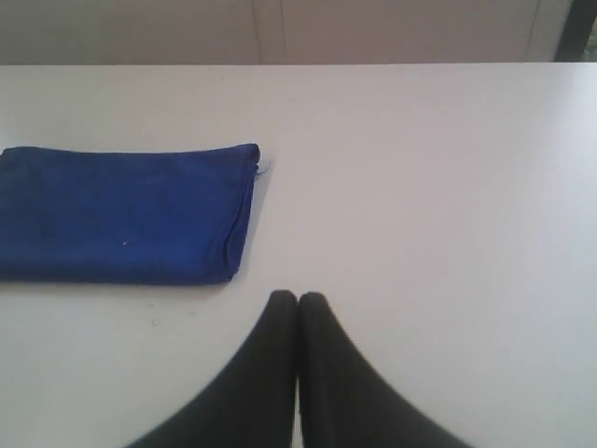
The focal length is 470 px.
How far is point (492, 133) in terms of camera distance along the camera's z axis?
518 mm

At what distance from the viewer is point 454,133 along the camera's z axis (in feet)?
1.723

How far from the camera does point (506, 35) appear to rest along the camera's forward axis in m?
0.996

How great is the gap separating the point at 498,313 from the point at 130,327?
0.289 m

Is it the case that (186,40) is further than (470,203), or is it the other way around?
(186,40)

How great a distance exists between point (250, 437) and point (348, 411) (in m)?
0.016

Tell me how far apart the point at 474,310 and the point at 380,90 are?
0.344 meters

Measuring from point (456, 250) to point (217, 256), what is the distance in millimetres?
205

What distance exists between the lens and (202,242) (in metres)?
0.419

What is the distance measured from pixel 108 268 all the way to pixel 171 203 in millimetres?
91

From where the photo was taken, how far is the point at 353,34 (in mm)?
1010

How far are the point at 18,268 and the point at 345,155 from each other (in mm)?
338

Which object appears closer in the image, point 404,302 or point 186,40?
point 404,302

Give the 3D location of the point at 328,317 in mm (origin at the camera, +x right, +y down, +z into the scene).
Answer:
(7, 21, 104)

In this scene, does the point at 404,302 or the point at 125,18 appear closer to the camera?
the point at 404,302

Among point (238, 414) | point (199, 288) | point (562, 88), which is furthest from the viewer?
point (562, 88)

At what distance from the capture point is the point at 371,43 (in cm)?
102.0

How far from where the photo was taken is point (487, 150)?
0.498 meters

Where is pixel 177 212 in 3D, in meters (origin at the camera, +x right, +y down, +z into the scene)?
(-0.118, -0.011, 0.457)

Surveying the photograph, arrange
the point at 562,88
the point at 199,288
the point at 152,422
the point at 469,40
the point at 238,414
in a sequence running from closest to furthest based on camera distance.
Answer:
1. the point at 238,414
2. the point at 152,422
3. the point at 199,288
4. the point at 562,88
5. the point at 469,40

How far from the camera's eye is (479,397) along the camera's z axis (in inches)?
12.46

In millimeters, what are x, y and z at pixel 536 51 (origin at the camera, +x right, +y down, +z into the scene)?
(522, -379, 1020)

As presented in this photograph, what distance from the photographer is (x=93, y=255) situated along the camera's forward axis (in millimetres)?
422
